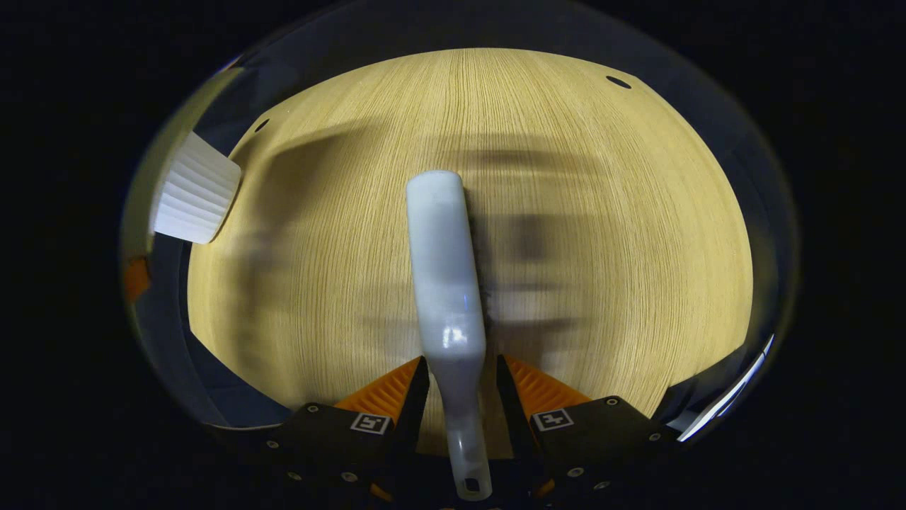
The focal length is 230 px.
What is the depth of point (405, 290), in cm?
15.7
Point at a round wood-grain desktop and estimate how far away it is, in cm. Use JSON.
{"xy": [601, 234], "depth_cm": 14.7}
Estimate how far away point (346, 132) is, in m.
0.193
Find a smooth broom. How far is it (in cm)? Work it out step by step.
Pixel: (446, 269)
Edge pixels: (420, 340), (485, 332)
Apparent size = √((485 - 420)² + (340 - 332)²) = 65 px
True size ≈ 3.6 cm
Depth = focal length × true size / apparent size = 230 × 3.6 / 65 = 12.7 cm
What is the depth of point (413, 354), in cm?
14.9
